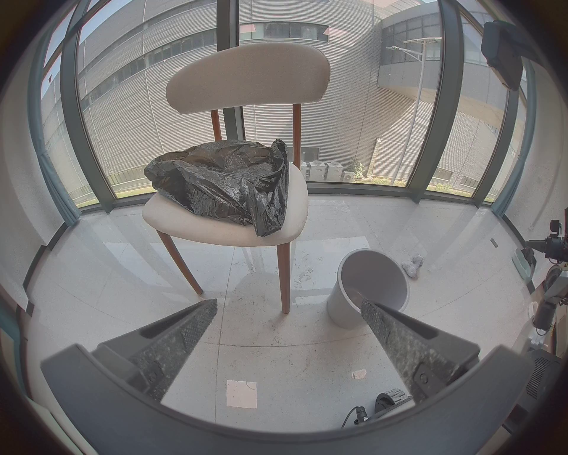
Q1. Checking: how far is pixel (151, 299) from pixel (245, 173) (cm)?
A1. about 68 centimeters

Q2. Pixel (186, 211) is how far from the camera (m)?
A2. about 0.27 meters

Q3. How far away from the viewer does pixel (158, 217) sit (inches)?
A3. about 10 inches

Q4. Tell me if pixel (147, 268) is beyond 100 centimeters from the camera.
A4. no

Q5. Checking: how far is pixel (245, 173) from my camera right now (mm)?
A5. about 350 millimeters

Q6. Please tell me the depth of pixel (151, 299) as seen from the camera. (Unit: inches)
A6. about 20 inches

